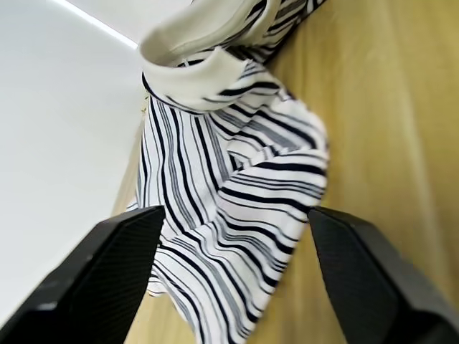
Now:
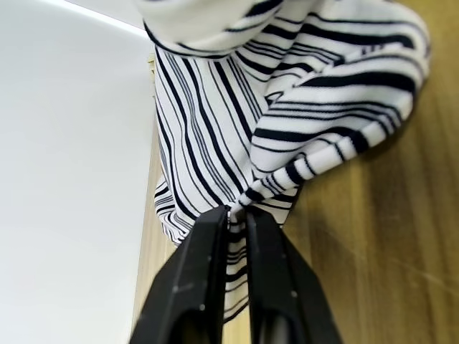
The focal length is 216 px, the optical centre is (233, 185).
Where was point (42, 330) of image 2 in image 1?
out of view
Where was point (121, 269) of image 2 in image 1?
hidden
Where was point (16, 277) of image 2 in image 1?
out of view
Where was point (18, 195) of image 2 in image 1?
out of view
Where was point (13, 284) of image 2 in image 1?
out of view
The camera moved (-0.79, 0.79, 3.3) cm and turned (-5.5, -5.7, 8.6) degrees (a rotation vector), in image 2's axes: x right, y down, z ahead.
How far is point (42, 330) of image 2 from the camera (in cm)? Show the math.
Same point in image 1: out of view, so can't triangulate
Depth ≈ 50.2 cm
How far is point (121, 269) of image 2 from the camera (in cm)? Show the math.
Same point in image 1: hidden, so can't triangulate
Depth ≈ 61.4 cm
